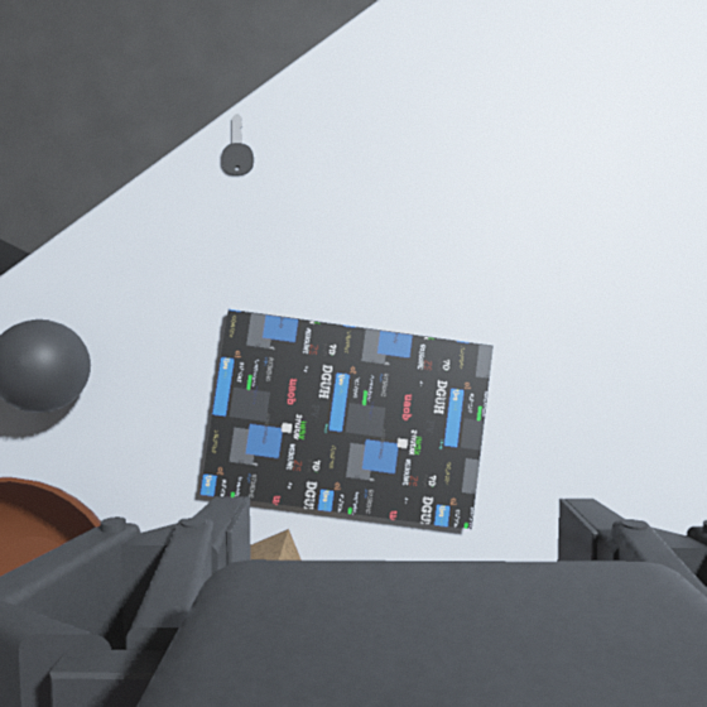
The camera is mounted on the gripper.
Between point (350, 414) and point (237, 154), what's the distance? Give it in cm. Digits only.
22
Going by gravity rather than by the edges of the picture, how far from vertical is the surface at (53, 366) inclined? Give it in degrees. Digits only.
52
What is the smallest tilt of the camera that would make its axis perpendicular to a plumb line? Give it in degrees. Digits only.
85
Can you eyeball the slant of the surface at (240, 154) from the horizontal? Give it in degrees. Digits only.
0
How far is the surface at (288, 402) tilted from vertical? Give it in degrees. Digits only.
90
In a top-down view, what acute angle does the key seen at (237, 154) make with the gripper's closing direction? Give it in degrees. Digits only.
89
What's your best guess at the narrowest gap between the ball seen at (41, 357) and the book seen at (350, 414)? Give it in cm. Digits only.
9
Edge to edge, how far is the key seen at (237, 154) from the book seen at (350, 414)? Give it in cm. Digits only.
11
